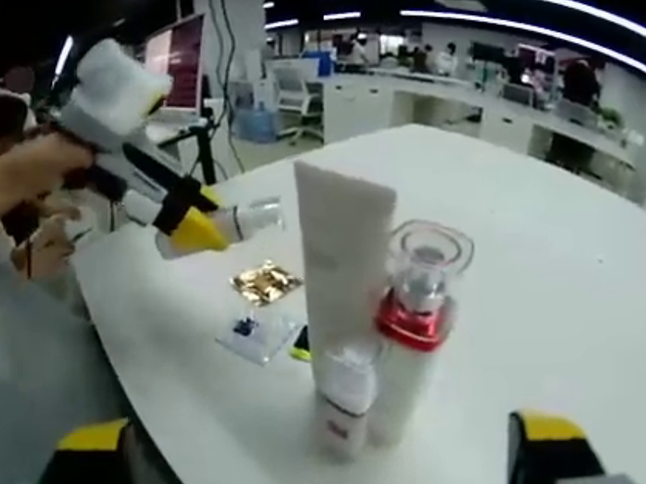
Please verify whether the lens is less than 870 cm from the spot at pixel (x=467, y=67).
yes
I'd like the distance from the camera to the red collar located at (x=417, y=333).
about 14.5 cm
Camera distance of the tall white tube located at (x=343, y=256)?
about 16.2 cm
